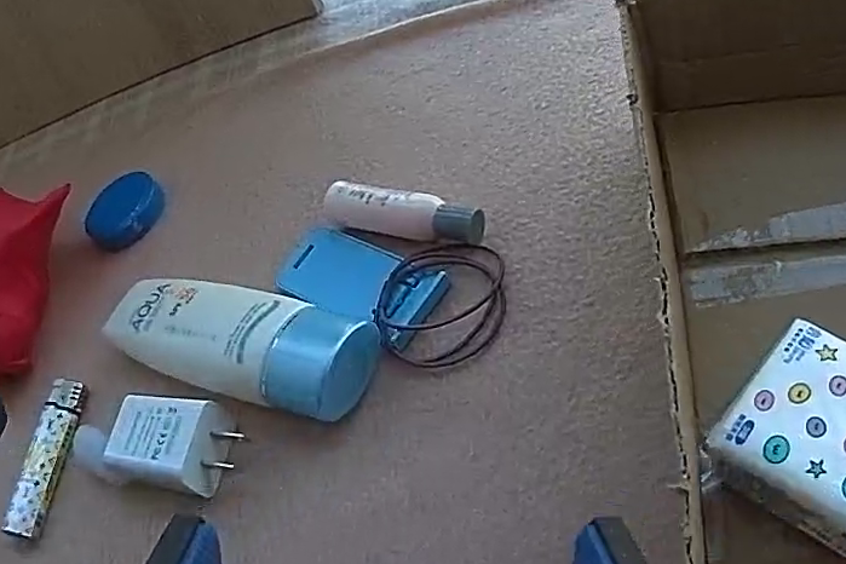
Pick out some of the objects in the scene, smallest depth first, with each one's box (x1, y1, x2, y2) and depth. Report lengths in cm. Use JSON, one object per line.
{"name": "small white bottle", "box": [103, 280, 381, 421], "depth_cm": 26.7}
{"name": "white power adapter", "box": [71, 395, 244, 499], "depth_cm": 27.2}
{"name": "small white bottle", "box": [323, 180, 485, 244], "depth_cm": 29.4}
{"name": "blue rectangular case", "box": [276, 228, 449, 349], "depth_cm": 30.8}
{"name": "patterned lighter", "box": [2, 379, 86, 541], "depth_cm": 32.2}
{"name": "blue round lid", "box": [84, 171, 165, 252], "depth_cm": 38.0}

